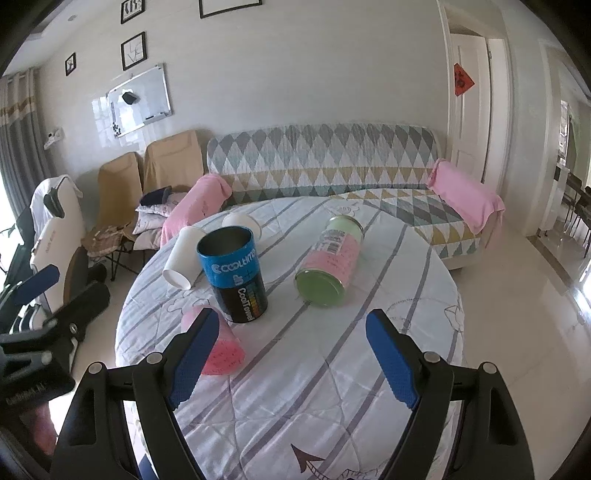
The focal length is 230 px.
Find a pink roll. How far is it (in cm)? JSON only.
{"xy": [226, 355], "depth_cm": 21.1}
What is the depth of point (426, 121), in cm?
130.0
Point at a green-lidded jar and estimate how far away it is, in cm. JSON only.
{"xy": [323, 279], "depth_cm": 25.9}
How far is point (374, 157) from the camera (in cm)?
128.5
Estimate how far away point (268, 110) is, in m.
1.290
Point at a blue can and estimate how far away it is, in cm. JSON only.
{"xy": [236, 274], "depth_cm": 23.3}
